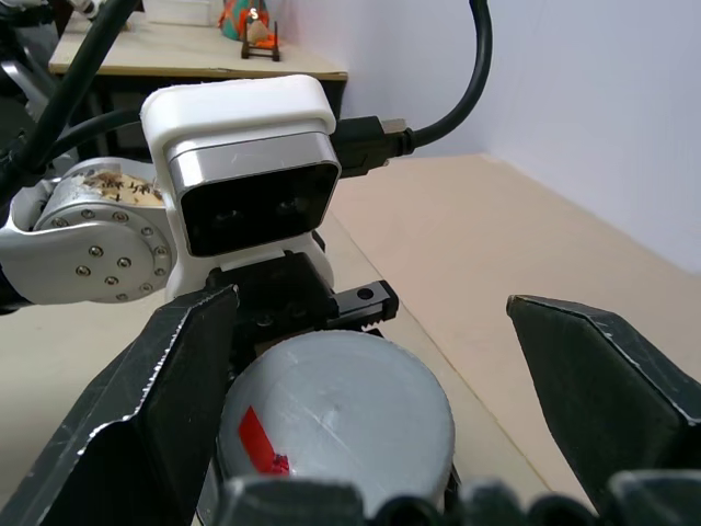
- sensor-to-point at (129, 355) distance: 6.6 cm
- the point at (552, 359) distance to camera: 8.4 cm
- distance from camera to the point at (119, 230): 17.0 cm
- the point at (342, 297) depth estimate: 14.4 cm
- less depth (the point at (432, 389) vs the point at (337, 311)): the point at (432, 389)
